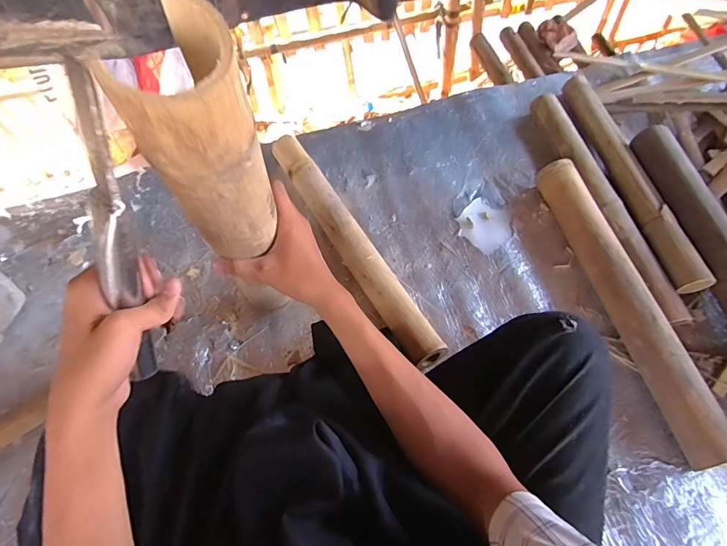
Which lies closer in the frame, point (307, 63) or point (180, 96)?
point (180, 96)

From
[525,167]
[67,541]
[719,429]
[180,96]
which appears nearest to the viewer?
[180,96]

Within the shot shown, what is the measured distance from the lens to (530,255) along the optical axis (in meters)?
0.759

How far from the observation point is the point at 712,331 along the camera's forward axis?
0.687m

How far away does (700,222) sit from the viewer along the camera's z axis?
686 millimetres

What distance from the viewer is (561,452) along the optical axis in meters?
0.455

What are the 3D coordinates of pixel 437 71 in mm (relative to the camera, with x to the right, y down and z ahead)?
(267, -730, 1557)

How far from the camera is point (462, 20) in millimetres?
1438

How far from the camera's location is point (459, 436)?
44.7 cm

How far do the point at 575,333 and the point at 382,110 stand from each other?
4.530 ft

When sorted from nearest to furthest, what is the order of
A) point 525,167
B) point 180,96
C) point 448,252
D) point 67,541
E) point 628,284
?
point 180,96 → point 67,541 → point 628,284 → point 448,252 → point 525,167

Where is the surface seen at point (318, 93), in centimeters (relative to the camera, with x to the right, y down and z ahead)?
(-16.5, -65.3, 157.7)

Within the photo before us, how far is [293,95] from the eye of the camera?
156.1 cm

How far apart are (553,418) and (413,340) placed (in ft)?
0.803

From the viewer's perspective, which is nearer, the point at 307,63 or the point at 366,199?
the point at 366,199

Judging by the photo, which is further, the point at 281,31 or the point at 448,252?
the point at 281,31

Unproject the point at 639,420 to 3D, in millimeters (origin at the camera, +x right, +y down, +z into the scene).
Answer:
(404, 216, 621)

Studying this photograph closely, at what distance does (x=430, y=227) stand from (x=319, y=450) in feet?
1.642

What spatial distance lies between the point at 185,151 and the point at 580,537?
0.423 metres

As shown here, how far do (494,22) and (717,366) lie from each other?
131.1 cm

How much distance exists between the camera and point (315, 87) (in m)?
1.556

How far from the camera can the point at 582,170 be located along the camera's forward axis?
2.601ft

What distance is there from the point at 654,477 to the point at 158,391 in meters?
0.663
